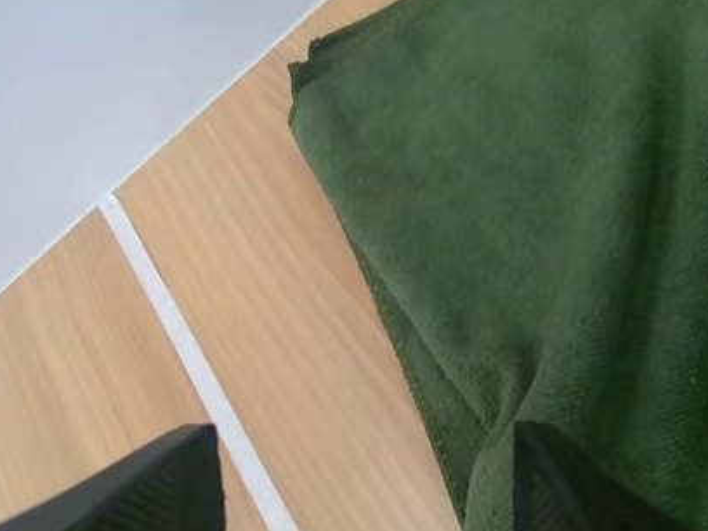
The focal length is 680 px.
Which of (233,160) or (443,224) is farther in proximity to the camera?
(233,160)

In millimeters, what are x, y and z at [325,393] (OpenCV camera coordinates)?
(-12, 58, 310)

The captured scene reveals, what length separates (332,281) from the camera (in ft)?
1.066

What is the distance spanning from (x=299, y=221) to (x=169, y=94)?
0.105 metres

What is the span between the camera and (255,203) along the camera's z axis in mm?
359

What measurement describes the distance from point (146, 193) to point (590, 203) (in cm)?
24.7

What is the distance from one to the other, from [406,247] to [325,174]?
6.0cm

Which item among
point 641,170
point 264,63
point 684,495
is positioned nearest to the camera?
point 684,495

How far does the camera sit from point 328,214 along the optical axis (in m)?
0.337

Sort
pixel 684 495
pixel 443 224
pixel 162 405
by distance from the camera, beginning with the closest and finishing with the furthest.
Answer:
pixel 684 495
pixel 443 224
pixel 162 405

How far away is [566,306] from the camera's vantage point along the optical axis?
25.8 cm

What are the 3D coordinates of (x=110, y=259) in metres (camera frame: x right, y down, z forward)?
(-0.134, -0.003, 0.393)

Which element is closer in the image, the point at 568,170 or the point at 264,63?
the point at 568,170

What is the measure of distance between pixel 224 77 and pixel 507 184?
0.179 m

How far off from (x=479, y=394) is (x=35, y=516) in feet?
0.675

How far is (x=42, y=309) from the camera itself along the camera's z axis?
1.331ft

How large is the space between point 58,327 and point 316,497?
0.190 meters

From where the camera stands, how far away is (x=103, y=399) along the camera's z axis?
36.7 centimetres

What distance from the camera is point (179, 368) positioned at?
1.151 ft

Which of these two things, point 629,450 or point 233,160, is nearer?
point 629,450

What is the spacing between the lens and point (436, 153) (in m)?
0.318

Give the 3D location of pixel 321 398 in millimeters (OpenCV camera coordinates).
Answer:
(-14, 60, 310)

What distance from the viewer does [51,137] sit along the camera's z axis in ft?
1.178
